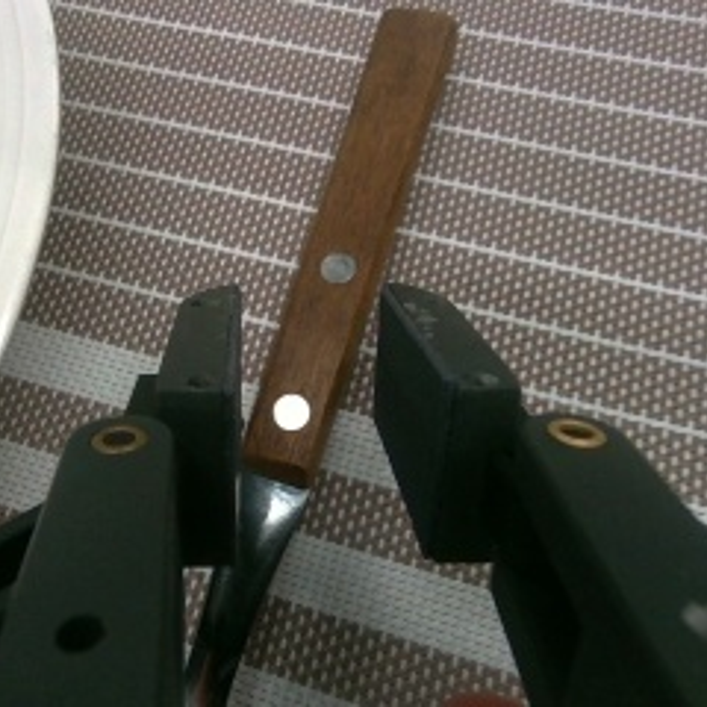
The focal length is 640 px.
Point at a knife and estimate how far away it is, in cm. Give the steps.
Position in the image: (346, 254)
Opposite edges: (274, 345), (350, 369)
Apparent span = sqrt((350 - 274)^2 + (369 - 345)^2) = 80 px
True span: about 1.4 cm
Depth = focal length * true span / apparent span = 640 * 1.4 / 80 = 11.2 cm
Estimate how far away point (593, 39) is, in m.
0.137
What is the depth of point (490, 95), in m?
0.135
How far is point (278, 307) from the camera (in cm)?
12.4
